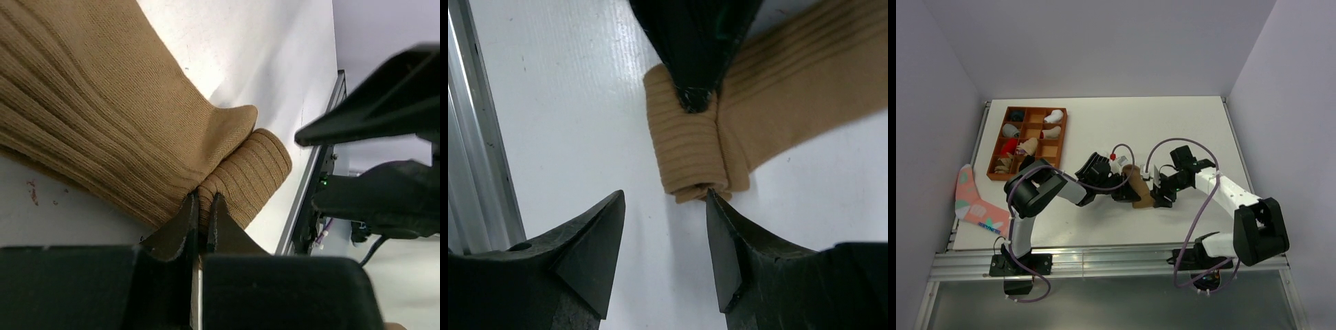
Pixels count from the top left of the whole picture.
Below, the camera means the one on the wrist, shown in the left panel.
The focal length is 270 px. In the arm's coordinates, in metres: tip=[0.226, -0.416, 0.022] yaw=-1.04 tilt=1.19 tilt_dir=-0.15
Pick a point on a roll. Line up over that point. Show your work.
Roll: at (251, 175)
Going straight down, the gripper lands at: (194, 196)
Gap right in the picture ≈ 0.020 m
Gap up in the picture ≈ 0.012 m
Picture right, in the arm's axes = (cos(yaw), sin(yaw)) = (cos(-1.04), sin(-1.04)) = (0.506, -0.862)
Picture up, in the arm's axes = (-sin(yaw), cos(yaw)) = (0.862, 0.506)
Move = gap right × picture right + gap up × picture up = 0.020 × (0.506, -0.862) + 0.012 × (0.862, 0.506) = (0.020, -0.011) m
New position = tip + move = (0.226, -0.416) + (0.020, -0.011) = (0.246, -0.427) m
Distance to move = √(0.020² + (-0.011)²) = 0.023 m
Lined up before the move (within 0.02 m)? 0.023 ≥ 0.02, so no
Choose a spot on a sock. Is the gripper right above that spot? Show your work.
Sock: at (96, 103)
Going straight down, the gripper lands at: (194, 196)
Gap right in the picture ≈ -0.062 m
Gap up in the picture ≈ 0.045 m
Picture right, in the arm's axes = (cos(yaw), sin(yaw)) = (cos(-1.04), sin(-1.04)) = (0.506, -0.862)
Picture up, in the arm's axes = (-sin(yaw), cos(yaw)) = (0.862, 0.506)
Move = gap right × picture right + gap up × picture up = -0.062 × (0.506, -0.862) + 0.045 × (0.862, 0.506) = (0.007, 0.076) m
New position = tip + move = (0.226, -0.416) + (0.007, 0.076) = (0.233, -0.340) m
Distance to move = √(0.007² + 0.076²) = 0.076 m
Lined up (within 0.02 m)? 0.076 ≥ 0.02, so no
